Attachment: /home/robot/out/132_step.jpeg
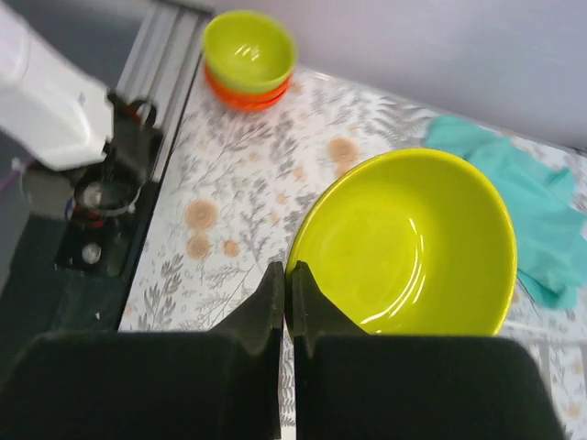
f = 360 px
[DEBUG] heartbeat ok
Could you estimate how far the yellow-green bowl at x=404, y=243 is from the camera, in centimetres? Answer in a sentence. The yellow-green bowl at x=404, y=243 is at a depth of 19 centimetres.
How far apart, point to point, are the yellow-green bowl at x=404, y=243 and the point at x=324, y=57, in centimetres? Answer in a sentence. Measured in 3D, the distance from the yellow-green bowl at x=404, y=243 to the point at x=324, y=57 is 48 centimetres.
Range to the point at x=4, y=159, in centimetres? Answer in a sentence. The range from the camera to the point at x=4, y=159 is 42 centimetres.
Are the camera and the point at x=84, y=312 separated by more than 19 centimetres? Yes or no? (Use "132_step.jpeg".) yes
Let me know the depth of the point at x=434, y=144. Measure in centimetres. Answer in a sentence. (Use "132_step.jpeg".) The z-distance from the camera to the point at x=434, y=144 is 55 centimetres.
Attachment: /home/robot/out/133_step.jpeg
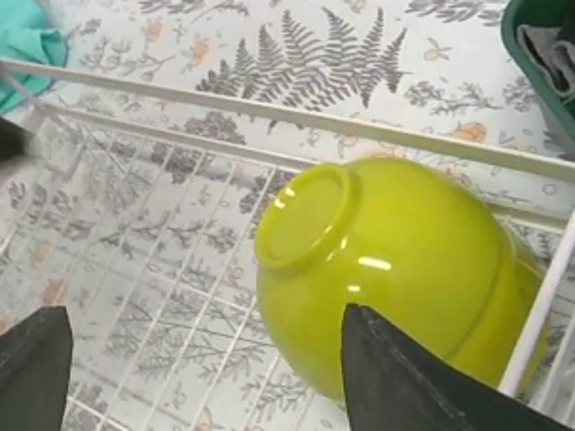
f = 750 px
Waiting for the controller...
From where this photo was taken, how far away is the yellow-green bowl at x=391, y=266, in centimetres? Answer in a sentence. From the viewpoint of this photo, the yellow-green bowl at x=391, y=266 is 29 centimetres away.
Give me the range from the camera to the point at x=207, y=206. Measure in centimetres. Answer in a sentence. The camera sees the point at x=207, y=206 at a depth of 49 centimetres.
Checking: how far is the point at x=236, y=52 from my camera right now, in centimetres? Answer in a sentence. Seen from the camera, the point at x=236, y=52 lies at a depth of 55 centimetres.
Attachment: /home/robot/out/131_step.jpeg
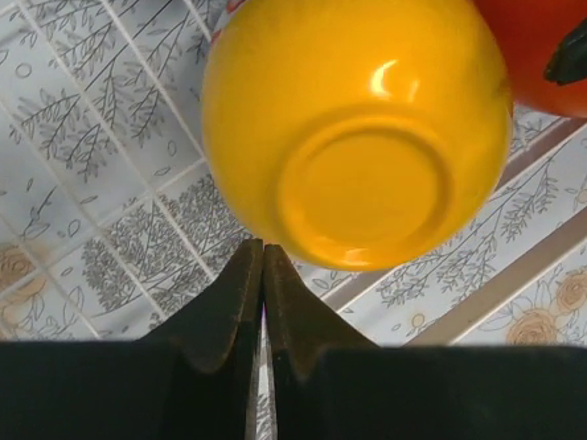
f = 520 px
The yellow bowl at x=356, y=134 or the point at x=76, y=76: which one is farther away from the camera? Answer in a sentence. Between the yellow bowl at x=356, y=134 and the point at x=76, y=76, the more distant from the lens is the point at x=76, y=76.
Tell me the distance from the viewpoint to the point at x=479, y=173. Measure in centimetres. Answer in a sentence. The point at x=479, y=173 has a depth from the camera of 16 centimetres.
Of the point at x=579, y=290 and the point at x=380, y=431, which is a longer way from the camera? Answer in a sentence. Between the point at x=579, y=290 and the point at x=380, y=431, the greater distance from the camera belongs to the point at x=579, y=290.
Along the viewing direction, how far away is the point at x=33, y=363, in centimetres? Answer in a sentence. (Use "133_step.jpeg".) From the lens, the point at x=33, y=363 is about 11 centimetres away.
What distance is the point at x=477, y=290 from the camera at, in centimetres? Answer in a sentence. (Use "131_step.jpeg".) Looking through the camera, the point at x=477, y=290 is about 33 centimetres away.
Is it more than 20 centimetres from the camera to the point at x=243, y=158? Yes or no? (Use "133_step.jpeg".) yes
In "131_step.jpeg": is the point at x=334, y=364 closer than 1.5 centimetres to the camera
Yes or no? no
